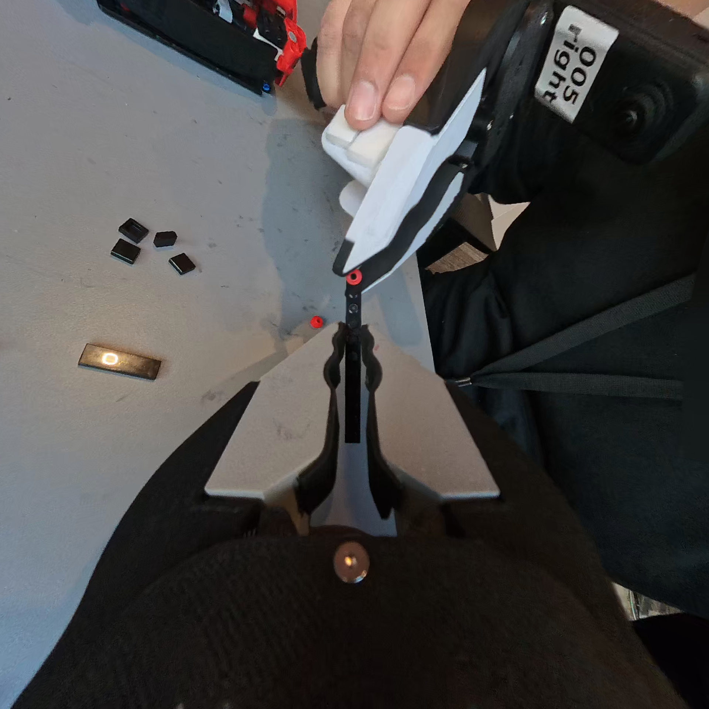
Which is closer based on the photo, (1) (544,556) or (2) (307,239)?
(1) (544,556)

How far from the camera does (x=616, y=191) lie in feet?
0.79

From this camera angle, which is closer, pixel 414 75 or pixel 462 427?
pixel 462 427

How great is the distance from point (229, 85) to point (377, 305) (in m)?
0.17

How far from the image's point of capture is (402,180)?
12.4 cm

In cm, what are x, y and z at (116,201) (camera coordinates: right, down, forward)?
(-10.5, -6.8, 13.1)

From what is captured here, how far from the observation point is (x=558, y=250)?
10.37 inches

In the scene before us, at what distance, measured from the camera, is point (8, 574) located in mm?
85

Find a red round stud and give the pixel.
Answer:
[353, 277]

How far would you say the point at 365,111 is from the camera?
13.3cm

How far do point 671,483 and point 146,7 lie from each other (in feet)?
1.38

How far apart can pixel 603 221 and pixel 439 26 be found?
0.21 m

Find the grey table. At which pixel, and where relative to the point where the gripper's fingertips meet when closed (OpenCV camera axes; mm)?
(115,153), offset (-109, -77, -17)

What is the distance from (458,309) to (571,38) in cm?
21.7

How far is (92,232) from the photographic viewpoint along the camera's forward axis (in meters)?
0.12

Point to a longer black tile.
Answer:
(120, 361)

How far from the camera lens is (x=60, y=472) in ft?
0.32

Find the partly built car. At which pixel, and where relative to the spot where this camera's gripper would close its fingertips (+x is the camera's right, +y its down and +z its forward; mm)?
(230, 34), offset (-71, -168, 18)

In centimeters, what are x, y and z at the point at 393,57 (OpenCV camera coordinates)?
(1.7, -12.9, 12.9)

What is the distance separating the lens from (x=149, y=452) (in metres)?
0.11

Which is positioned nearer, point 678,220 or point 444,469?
point 444,469

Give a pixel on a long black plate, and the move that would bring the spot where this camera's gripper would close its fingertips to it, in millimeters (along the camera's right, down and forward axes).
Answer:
(353,383), offset (0, 29, -6)
